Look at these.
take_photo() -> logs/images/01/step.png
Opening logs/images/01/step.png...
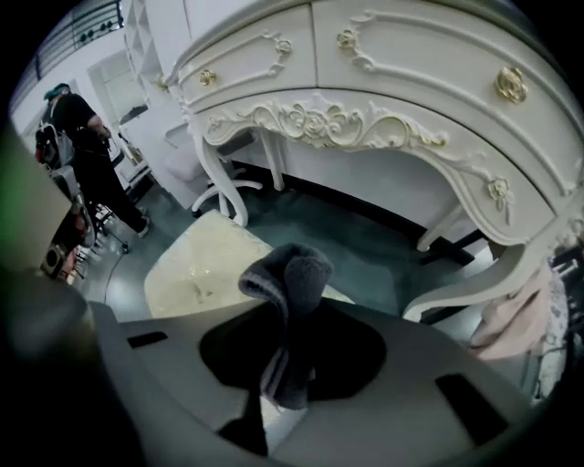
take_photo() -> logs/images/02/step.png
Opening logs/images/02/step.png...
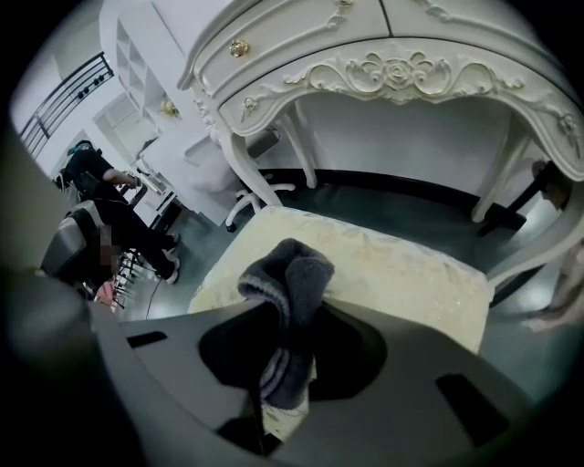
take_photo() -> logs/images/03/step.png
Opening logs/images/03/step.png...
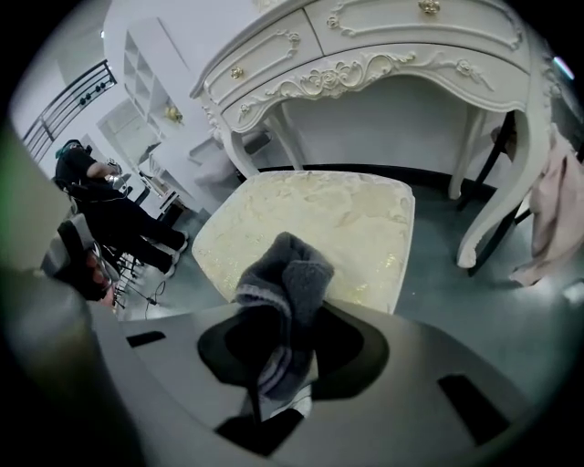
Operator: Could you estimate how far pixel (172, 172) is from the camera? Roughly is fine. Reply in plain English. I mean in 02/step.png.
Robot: Pixel (172, 172) sits about 0.66 m away.
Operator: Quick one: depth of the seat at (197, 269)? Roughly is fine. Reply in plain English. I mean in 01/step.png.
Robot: Looks like 0.20 m.
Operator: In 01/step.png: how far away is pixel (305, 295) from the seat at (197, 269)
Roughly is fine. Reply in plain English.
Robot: 0.20 m or so.
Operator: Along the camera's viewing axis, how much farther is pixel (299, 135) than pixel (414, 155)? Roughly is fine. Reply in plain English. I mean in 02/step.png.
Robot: Just about 0.18 m.
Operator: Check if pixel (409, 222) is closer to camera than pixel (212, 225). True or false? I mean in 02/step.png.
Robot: True.
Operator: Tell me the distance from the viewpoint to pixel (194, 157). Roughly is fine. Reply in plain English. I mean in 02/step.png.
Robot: About 0.72 m.
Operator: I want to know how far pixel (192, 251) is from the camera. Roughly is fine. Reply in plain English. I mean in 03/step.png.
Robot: Close to 0.24 m.
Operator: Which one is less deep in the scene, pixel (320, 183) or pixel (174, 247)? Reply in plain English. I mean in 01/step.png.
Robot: The nearer one is pixel (174, 247).
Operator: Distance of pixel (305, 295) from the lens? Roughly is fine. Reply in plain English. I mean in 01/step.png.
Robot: Maybe 0.09 m.
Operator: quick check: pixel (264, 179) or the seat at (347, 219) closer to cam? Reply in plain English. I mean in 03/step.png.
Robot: Pretty sure it's the seat at (347, 219).
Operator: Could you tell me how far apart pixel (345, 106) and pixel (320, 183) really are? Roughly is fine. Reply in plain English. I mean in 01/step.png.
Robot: That's roughly 0.67 m.
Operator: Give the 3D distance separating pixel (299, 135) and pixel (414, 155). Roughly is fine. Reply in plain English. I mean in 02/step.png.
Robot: It comes to 0.55 m.
